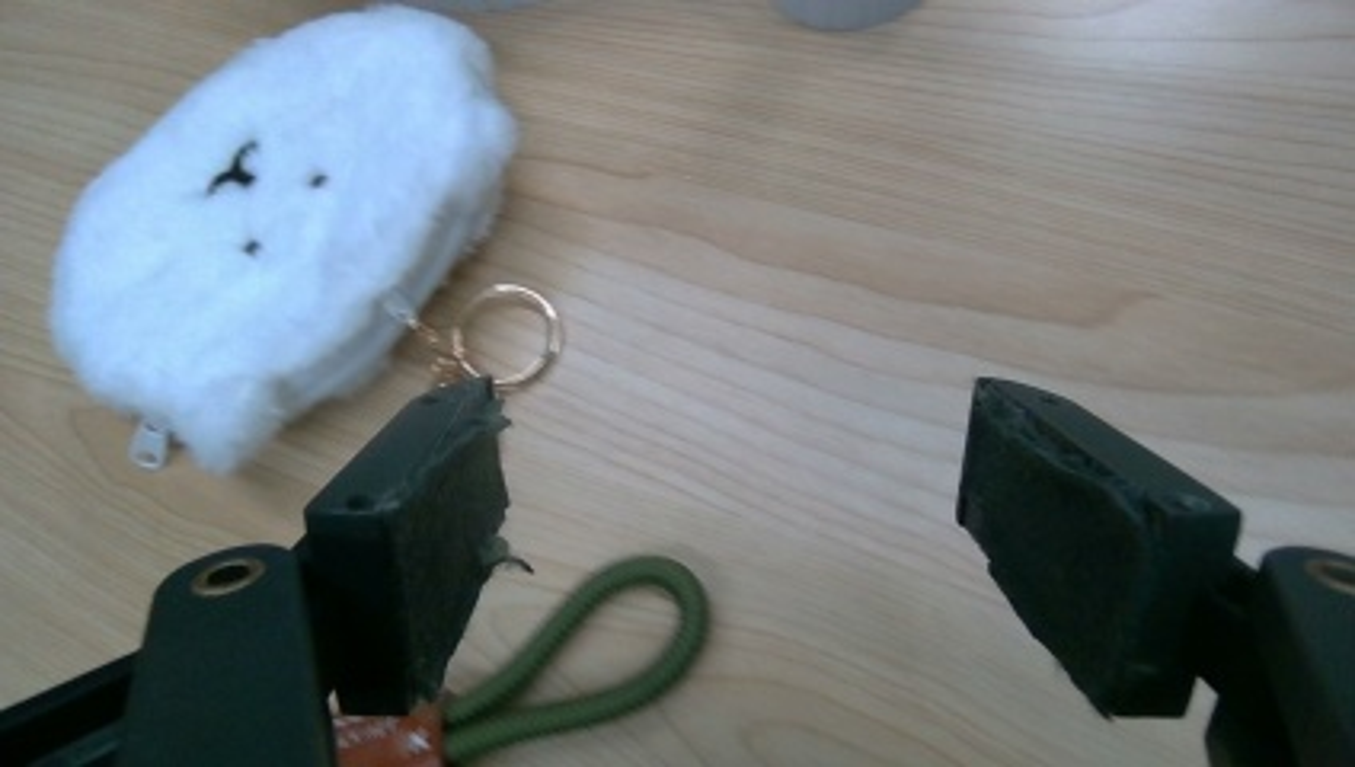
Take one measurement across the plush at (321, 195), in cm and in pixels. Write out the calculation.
Actual size ≈ 14.4 cm
Edges: (101, 399), (484, 45)
Size in the image = √((484 − 101)² + (399 − 45)²) = 522 px
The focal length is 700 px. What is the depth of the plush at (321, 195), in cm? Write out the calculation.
Depth = focal length × actual size ÷ size in the image = 700 × 14.4 ÷ 522 = 19.3 cm
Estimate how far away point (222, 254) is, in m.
0.194
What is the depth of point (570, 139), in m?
0.218
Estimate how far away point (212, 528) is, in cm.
19.3
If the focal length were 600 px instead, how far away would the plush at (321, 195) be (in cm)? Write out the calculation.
Depth = focal length × actual size ÷ size in the image = 600 × 14.4 ÷ 522 = 16.6 cm
